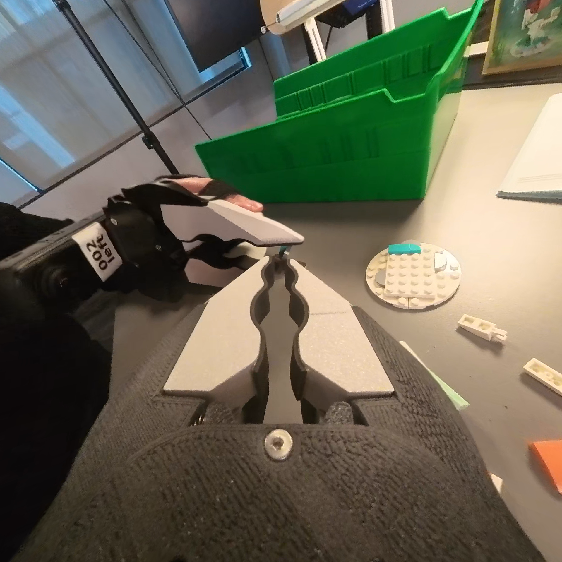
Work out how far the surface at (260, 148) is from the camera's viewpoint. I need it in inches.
Roughly 10.4 inches from the viewpoint.

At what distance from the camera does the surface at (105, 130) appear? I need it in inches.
83.4 inches.

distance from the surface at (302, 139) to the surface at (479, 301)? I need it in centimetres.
The distance is about 20.3 centimetres.

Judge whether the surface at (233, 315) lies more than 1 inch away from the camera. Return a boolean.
True

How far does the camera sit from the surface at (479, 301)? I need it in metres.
The camera is 0.152 metres from the surface at (479, 301).

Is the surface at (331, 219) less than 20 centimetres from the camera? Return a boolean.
False

